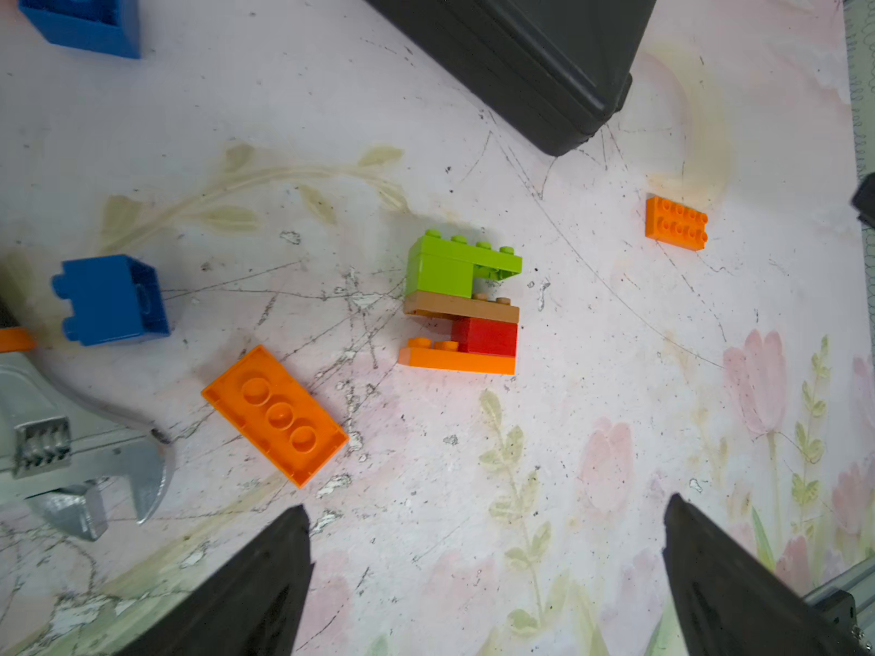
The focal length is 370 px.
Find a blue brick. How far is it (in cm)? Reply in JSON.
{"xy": [114, 299], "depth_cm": 14.5}
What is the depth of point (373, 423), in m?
0.214
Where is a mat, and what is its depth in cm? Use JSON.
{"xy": [598, 397], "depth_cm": 28.4}
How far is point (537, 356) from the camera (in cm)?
26.3
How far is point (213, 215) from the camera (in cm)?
18.6
